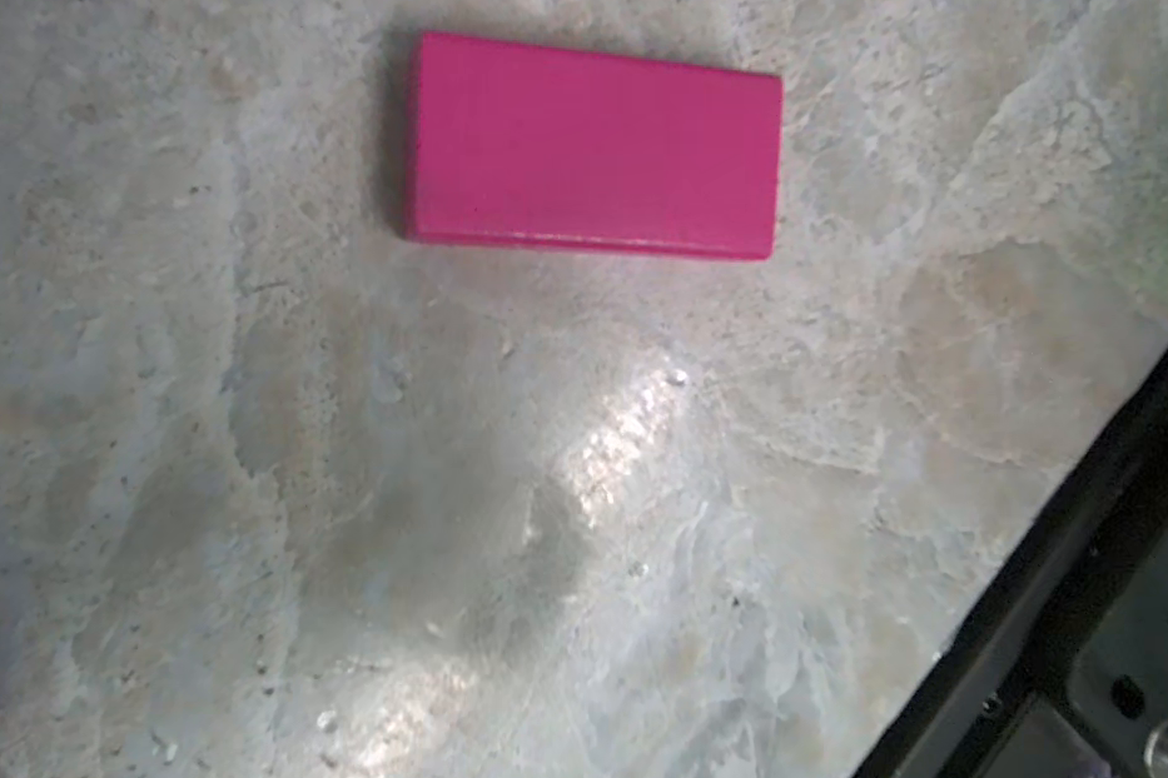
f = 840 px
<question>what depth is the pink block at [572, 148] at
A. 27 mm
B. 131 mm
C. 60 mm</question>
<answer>B.</answer>
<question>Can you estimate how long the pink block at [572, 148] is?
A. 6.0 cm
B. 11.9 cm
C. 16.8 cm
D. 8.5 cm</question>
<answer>A.</answer>
